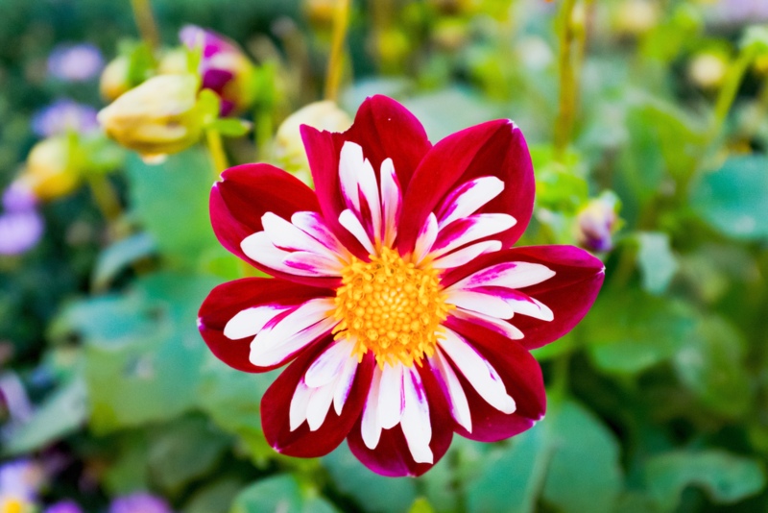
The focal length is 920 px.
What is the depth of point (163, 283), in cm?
28.9
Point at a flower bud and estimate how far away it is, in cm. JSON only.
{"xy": [156, 116], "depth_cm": 20.2}
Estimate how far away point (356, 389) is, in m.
0.189
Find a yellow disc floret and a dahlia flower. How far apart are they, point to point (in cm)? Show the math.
Yellow disc floret: at (391, 308), depth: about 19.2 cm
Dahlia flower: at (394, 289), depth: about 19.2 cm
Difference in the image plane: about 0.4 cm
Depth difference = 19.2 - 19.2 = 0.0 cm
Total distance = sqrt(difference in the image plane^2 + depth difference^2) = sqrt(0.4^2 + 0.0^2) = 0.4 cm
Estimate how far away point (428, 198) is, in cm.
18.0
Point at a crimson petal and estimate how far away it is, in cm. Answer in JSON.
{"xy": [376, 145], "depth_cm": 18.1}
